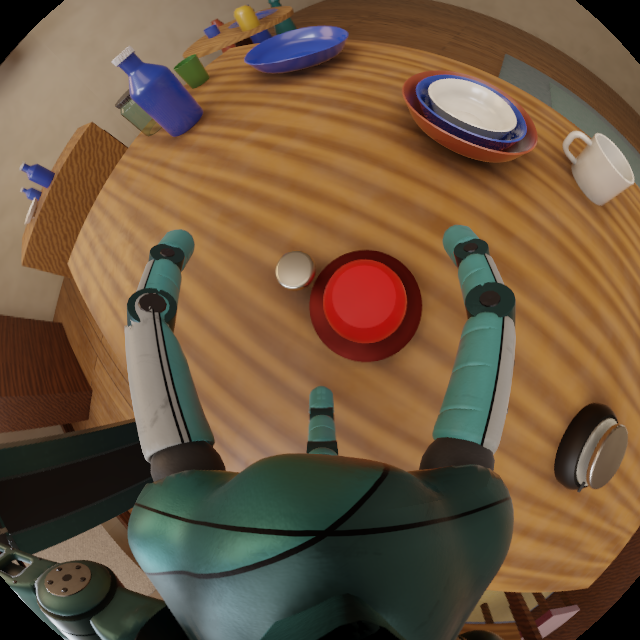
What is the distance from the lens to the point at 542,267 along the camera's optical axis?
0.203 m

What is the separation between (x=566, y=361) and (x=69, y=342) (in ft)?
10.094

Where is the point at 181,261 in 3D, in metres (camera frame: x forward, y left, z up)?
(0.093, 0.060, 0.025)

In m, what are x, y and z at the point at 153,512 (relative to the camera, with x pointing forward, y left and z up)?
(0.029, 0.031, -0.036)

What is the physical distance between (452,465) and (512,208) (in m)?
0.319

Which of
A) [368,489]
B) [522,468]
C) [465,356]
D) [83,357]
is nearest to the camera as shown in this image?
[368,489]

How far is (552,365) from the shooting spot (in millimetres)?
191

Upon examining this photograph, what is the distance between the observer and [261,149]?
299 millimetres

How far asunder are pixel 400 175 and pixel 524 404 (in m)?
0.302

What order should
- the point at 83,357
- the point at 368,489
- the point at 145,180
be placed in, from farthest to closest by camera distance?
the point at 83,357 > the point at 145,180 > the point at 368,489

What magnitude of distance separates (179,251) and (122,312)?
0.361m

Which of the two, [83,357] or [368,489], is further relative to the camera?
[83,357]

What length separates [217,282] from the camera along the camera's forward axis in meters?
0.286

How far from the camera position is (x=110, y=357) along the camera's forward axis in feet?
4.318

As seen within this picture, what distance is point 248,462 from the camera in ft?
0.837

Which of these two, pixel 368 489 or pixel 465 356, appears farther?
pixel 465 356

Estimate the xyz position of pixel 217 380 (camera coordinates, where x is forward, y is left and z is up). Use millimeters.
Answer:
(273, 123, -73)

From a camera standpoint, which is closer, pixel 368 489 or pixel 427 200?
pixel 368 489

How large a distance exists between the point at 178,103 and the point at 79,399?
2.202 m

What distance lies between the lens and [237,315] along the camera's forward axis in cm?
27.5

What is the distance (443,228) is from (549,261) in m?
0.149

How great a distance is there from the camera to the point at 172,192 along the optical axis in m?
0.331

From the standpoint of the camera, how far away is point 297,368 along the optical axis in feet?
0.833
